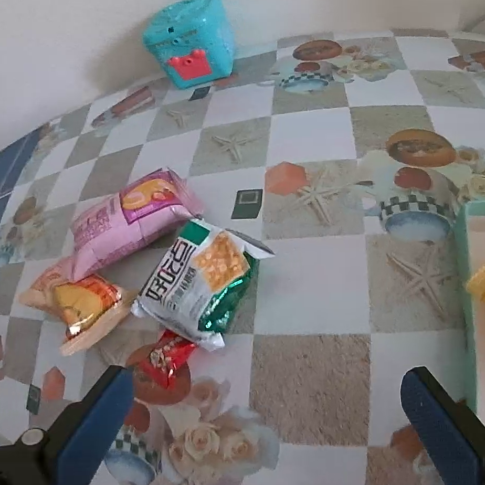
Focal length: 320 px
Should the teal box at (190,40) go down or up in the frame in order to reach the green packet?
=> down
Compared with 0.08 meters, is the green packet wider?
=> no
